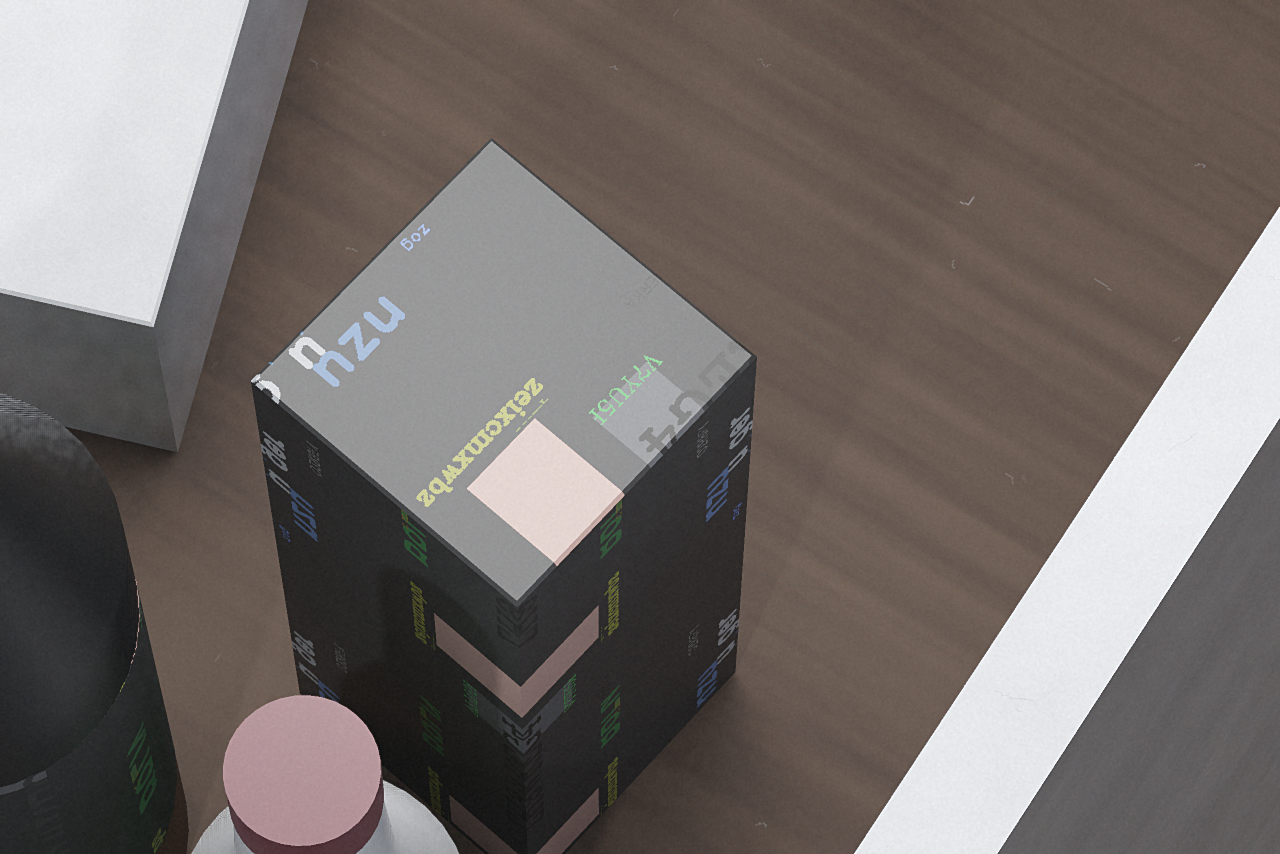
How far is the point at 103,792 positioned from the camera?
1.194 metres

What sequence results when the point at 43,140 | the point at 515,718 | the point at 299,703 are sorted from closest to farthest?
the point at 299,703, the point at 515,718, the point at 43,140

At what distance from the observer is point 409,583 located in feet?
3.824

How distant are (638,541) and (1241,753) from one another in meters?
0.200

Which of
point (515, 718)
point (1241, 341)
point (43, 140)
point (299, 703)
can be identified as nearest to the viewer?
point (1241, 341)

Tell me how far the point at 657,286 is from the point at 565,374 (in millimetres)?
27

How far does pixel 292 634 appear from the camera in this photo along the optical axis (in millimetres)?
1278

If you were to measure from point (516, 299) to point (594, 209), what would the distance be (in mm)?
226

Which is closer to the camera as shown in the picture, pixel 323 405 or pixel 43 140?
pixel 323 405

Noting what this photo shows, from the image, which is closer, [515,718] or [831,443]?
[515,718]

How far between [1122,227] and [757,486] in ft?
0.365

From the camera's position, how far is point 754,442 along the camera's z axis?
4.407 ft

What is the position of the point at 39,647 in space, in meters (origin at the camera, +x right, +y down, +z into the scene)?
(-0.118, 0.043, 1.113)

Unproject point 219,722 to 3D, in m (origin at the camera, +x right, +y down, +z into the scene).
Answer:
(-0.098, 0.069, 1.317)

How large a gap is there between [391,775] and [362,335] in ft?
0.660

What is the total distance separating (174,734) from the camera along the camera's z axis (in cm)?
131.6

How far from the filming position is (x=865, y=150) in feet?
4.498

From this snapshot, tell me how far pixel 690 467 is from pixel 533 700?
0.064 m

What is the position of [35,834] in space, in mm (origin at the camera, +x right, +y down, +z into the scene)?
(-127, 86, 1189)

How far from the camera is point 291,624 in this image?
1271mm

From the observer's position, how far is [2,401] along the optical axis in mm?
1130

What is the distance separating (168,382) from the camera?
130.5cm

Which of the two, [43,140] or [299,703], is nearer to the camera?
[299,703]
